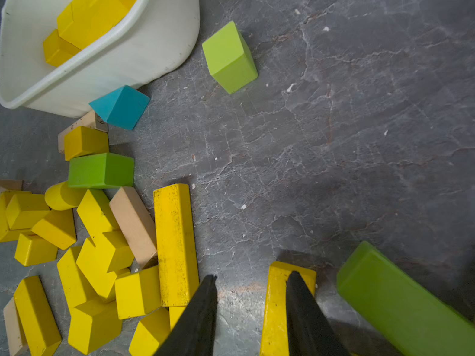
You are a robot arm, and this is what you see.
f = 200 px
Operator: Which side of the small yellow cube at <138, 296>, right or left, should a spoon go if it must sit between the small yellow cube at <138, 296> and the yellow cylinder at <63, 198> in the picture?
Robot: left
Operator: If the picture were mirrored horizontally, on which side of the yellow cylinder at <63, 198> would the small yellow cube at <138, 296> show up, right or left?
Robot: left
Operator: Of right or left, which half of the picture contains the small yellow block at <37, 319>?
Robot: left
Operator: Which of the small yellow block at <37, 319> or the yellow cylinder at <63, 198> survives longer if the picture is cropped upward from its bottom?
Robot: the yellow cylinder
